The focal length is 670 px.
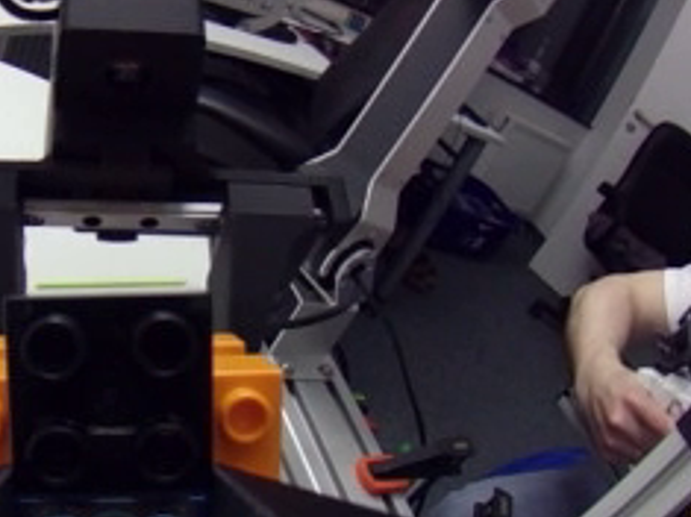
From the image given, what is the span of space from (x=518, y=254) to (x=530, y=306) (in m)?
0.62

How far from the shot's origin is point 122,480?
3.74 inches

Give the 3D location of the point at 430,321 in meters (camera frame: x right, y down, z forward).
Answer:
(0.315, 0.219, 2.407)

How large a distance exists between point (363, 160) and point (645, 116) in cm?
312.7

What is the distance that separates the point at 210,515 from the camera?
0.10 metres

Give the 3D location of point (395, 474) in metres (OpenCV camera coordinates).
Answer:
(0.042, 0.149, 0.460)

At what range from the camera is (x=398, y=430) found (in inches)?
71.33

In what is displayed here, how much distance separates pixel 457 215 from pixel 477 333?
1.949ft

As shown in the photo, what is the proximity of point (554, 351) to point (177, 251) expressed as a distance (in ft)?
8.18

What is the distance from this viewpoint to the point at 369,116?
479 mm

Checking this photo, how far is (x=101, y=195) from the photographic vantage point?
0.21 meters

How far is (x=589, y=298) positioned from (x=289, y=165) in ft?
1.76

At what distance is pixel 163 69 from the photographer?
0.614 ft

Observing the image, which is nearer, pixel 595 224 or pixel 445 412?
pixel 445 412

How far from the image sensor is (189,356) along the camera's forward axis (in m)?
0.10

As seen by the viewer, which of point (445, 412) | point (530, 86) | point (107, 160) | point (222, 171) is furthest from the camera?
point (530, 86)

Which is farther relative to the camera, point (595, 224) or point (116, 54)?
point (595, 224)

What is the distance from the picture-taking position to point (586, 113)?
146.13 inches

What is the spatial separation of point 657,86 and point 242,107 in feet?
8.92

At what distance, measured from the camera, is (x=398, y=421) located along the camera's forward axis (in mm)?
1840

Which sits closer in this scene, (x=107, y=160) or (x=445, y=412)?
(x=107, y=160)

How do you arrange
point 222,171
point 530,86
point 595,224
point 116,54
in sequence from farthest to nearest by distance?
point 530,86 → point 595,224 → point 222,171 → point 116,54

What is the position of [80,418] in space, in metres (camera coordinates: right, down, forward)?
(-0.040, 0.025, 0.095)
